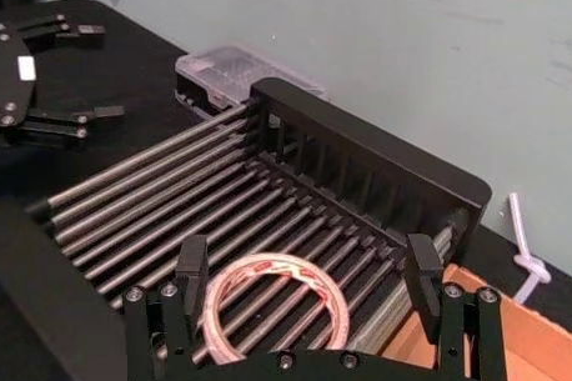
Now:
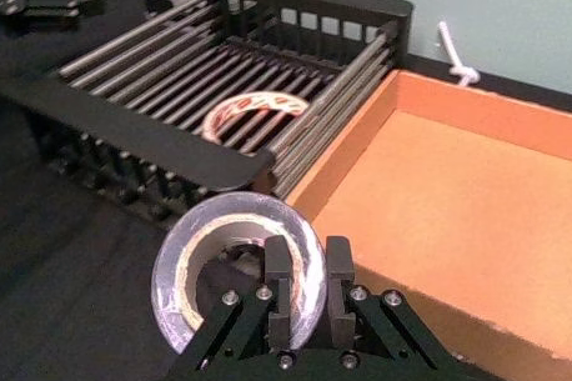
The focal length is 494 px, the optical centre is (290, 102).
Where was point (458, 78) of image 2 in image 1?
[526, 273]
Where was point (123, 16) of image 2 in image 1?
[150, 86]
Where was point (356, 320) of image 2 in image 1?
out of view
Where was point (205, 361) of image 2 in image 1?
on the gripper
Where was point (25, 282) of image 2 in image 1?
out of view
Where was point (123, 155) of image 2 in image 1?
hidden
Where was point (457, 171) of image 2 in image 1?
out of view
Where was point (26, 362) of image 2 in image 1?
out of view
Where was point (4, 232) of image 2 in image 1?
out of view
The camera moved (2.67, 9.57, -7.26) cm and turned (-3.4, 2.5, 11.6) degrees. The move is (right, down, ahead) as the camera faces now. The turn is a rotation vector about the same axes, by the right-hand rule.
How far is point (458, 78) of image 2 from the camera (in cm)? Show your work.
Match in image 1: (526, 273)
Lens distortion: small
With the camera's turn undone = (526, 273) rotated by (3.4, -2.5, -11.6) degrees = (522, 191)
Shift in y = 191 - 78 = 113 px
Pixels from centre = 191 - 102 = 89 px
Depth = (focal length * move down - pixels from centre * move ahead) / shift = (494 * 9.57 - 89 * (-7.26)) / 113 = (4727.58 - (-646.14)) / 113 = 5373.72 / 113 = 47.6 cm
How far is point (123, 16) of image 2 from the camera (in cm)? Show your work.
Match in image 1: (150, 86)
Lens distortion: small
With the camera's turn undone = (150, 86) rotated by (3.4, -2.5, -11.6) degrees = (123, 88)
Shift in y = 88 - 16 = 72 px
Pixels from centre = 88 - 102 = -14 px
Depth = (focal length * move down - pixels from centre * move ahead) / shift = (494 * 9.57 - (-14) * (-7.26)) / 72 = (4727.58 - 101.64) / 72 = 4625.94 / 72 = 64.2 cm
